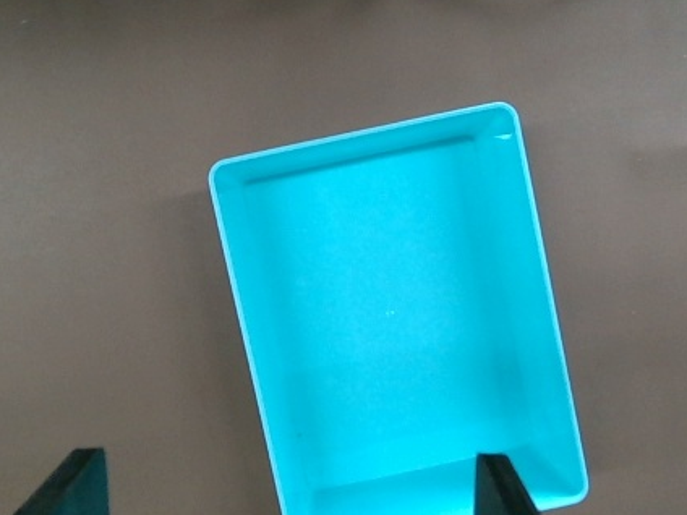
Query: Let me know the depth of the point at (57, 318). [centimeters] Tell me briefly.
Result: About 58.0 centimetres from the camera.
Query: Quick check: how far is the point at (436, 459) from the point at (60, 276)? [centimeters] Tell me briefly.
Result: Around 39.0 centimetres.
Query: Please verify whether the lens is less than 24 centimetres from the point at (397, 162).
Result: no
